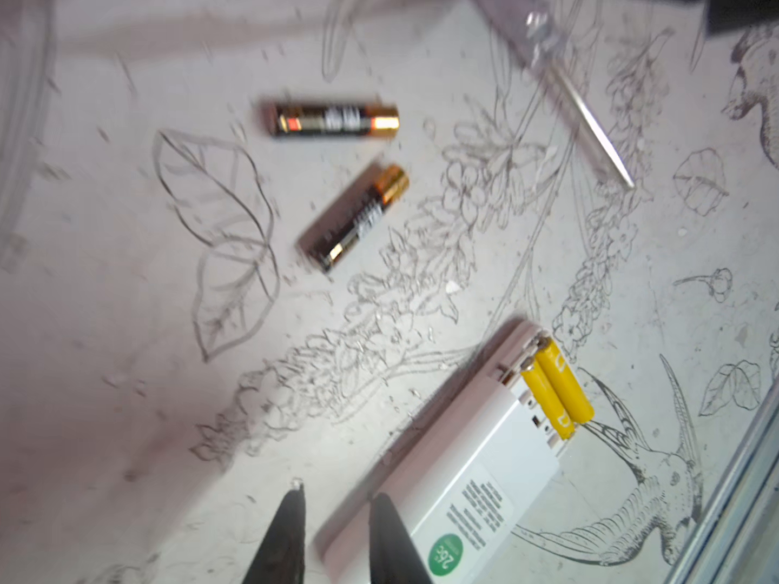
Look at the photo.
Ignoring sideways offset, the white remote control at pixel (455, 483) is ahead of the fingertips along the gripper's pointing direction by 0.032m.
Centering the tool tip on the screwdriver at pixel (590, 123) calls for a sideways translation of 0.118m to the right.
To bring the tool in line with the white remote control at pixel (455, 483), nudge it right.
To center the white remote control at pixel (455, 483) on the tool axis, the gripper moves 0.046m to the right and 0.029m down.
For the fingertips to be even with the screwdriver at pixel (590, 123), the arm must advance 0.120m.
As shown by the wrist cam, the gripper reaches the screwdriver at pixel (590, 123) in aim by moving up.
